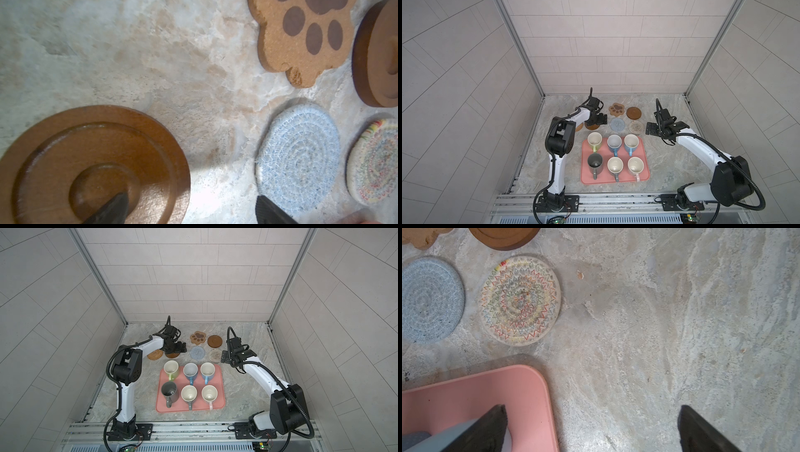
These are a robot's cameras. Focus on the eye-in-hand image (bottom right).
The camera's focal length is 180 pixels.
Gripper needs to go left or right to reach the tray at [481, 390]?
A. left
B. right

A. left

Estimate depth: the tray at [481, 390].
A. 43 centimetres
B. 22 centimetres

B. 22 centimetres

